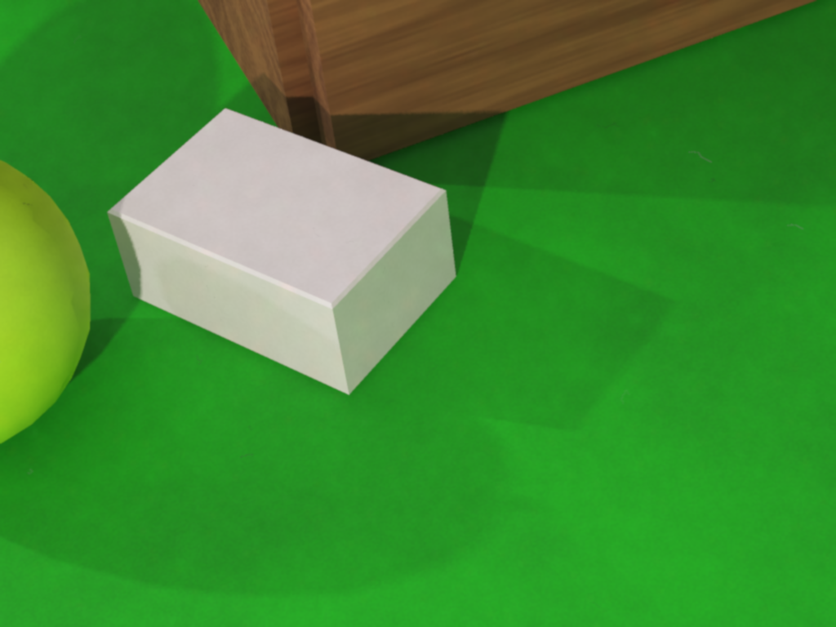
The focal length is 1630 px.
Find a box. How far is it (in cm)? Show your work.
Pixel: (286, 246)
Edge pixels: (147, 178), (427, 306)
Span in the image = √((427 − 147)² + (306 − 178)²) = 308 px
True span ≈ 7.8 cm
Depth = focal length × true span ÷ span in the image = 1630 × 7.8 ÷ 308 = 41.3 cm
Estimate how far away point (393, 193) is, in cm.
39.9
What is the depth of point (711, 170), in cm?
44.0
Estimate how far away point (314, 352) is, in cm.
39.1
